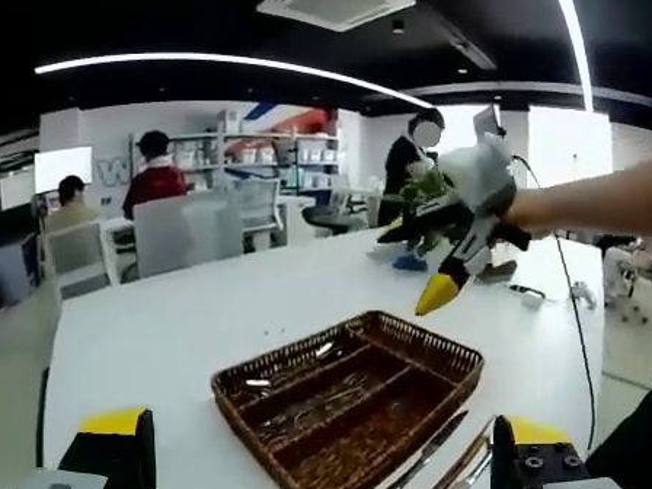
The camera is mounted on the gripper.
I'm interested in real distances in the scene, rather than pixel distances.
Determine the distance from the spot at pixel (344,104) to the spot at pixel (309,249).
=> 573 centimetres
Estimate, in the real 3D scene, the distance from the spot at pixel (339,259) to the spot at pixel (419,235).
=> 72 centimetres
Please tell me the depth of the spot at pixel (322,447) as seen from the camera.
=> 31 centimetres
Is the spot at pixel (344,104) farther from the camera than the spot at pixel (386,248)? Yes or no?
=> yes
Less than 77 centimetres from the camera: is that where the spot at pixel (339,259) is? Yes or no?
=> no
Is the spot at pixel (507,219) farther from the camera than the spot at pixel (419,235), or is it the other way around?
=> the spot at pixel (419,235)
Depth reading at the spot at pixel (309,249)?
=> 127 centimetres
